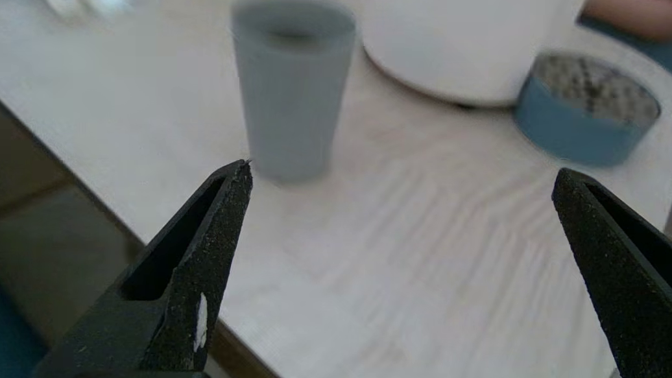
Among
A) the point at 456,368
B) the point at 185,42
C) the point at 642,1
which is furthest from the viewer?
the point at 642,1

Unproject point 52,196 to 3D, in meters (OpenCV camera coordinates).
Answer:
(-0.836, 0.021, 1.313)

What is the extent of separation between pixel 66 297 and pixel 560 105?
1186 mm

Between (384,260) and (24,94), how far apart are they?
342mm

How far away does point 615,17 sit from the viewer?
106.9 cm

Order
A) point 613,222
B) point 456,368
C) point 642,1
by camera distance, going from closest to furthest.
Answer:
point 613,222
point 456,368
point 642,1

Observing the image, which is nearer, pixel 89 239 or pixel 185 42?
pixel 185 42

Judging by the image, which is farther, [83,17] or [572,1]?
[83,17]

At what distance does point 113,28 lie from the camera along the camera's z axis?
0.494m

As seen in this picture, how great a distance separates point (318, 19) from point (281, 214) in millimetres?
143

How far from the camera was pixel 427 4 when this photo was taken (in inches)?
14.72

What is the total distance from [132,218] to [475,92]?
315 millimetres

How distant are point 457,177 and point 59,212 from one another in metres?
1.301

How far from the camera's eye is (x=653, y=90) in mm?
511

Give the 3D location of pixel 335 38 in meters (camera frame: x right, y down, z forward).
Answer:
(0.000, -0.107, 0.305)

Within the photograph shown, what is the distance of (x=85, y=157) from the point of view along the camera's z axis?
33.6cm

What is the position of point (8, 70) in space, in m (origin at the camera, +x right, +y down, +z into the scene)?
(-0.299, -0.109, 0.410)

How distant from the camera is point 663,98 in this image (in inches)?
19.52

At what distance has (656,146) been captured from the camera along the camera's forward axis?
16.48 inches

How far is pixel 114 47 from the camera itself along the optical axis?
0.462 meters

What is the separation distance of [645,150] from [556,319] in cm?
26.0

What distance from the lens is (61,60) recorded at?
1.413 feet

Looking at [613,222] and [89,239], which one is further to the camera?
[89,239]
